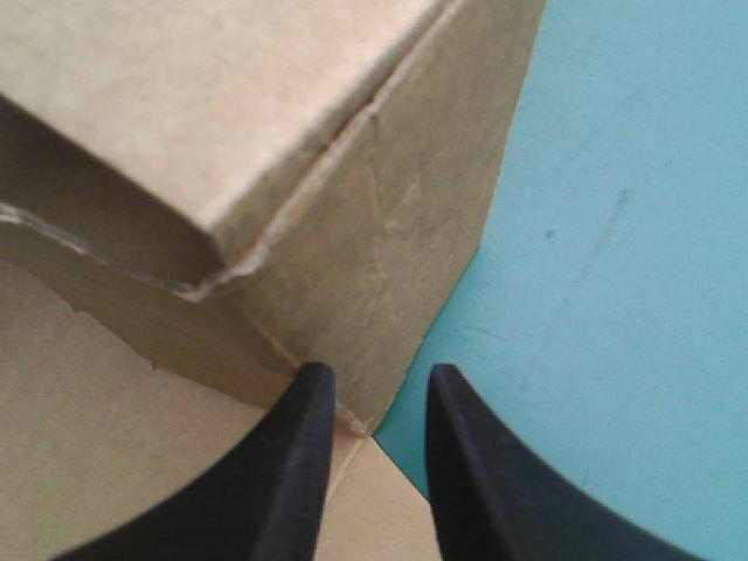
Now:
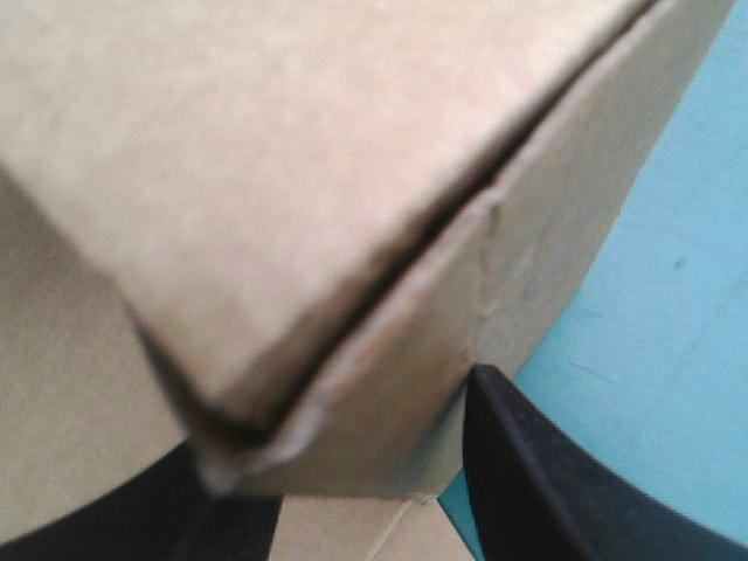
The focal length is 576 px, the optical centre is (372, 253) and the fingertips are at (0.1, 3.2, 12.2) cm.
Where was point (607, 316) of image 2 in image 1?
[495, 284]
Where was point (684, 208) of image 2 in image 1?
[550, 187]
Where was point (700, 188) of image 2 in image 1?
[562, 170]
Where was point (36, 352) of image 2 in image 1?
out of view
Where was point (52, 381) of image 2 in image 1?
out of view
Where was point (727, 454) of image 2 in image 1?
[598, 387]
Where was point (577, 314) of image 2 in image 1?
[471, 284]
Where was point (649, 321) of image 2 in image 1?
[529, 285]
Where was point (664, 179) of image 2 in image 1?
[531, 163]
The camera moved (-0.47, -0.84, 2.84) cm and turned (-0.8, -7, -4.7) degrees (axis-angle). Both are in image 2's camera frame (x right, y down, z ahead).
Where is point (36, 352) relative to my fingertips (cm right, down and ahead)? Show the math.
In image 1: out of view, so can't triangulate
Depth ≈ 27.1 cm
Right of the camera ≈ -15.6 cm
Down from the camera ≈ 4.6 cm
From the fingertips = (right, down, depth) - fingertips = (-15.6, 4.6, 27.1) - (0.1, 3.2, 12.2) = (-15.7, 1.4, 14.9) cm
Is that point where the fingertips would close? no
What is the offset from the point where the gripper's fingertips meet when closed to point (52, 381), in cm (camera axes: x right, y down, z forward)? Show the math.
In image 1: out of view, so can't triangulate
Depth ≈ 26.5 cm
Right of the camera ≈ -14.6 cm
Down from the camera ≈ 5.8 cm
From the fingertips = (right, down, depth) - fingertips = (-14.6, 5.8, 26.5) - (0.1, 3.2, 12.2) = (-14.7, 2.6, 14.3) cm
Is that point where the fingertips would close? no
